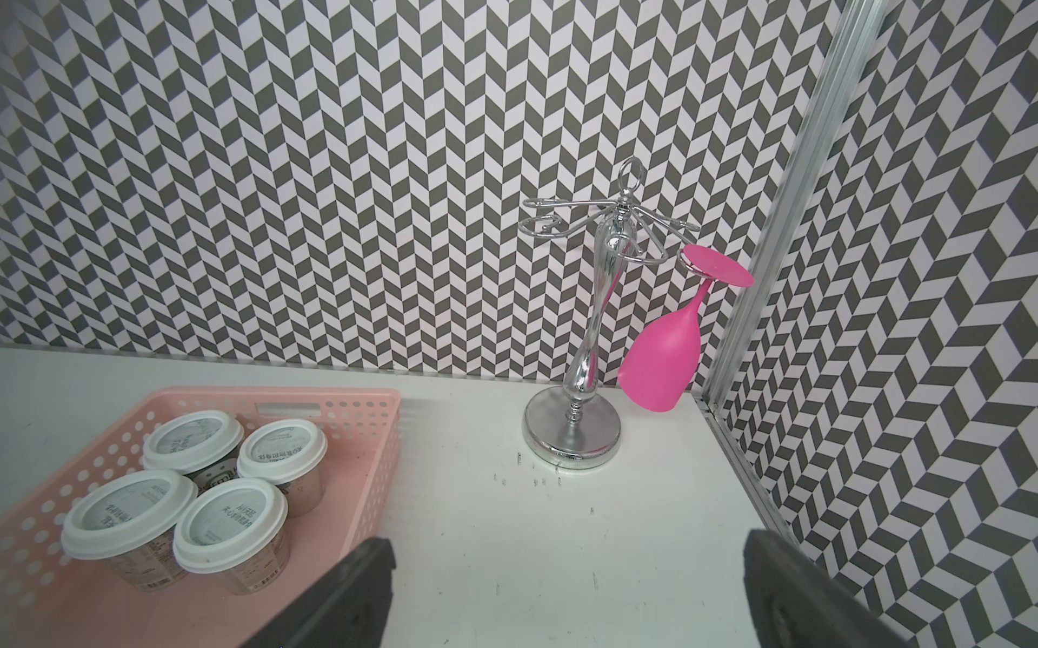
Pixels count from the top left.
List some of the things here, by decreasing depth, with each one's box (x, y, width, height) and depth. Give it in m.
silver metal glass holder: [518, 157, 182, 312]; 0.526 m
pink wine glass: [618, 245, 136, 167]; 0.406 m
paper cup with lid: [238, 419, 90, 98]; 0.360 m
paper cup with lid: [142, 410, 102, 82]; 0.344 m
paper cup with lid: [173, 478, 116, 117]; 0.294 m
paper cup with lid: [61, 470, 137, 121]; 0.281 m

